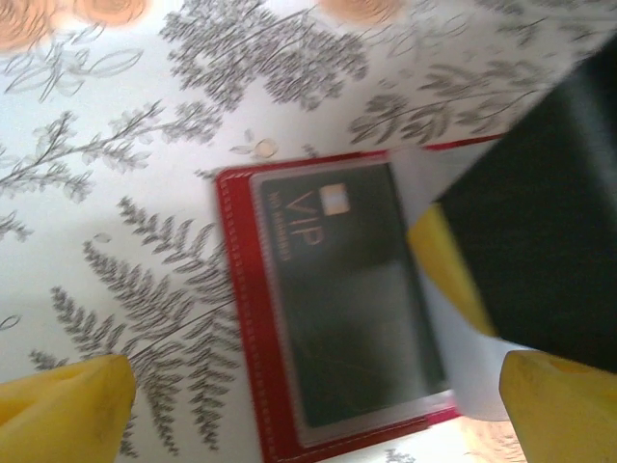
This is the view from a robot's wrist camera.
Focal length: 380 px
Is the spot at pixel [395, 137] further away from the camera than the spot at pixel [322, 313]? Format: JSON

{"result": true}

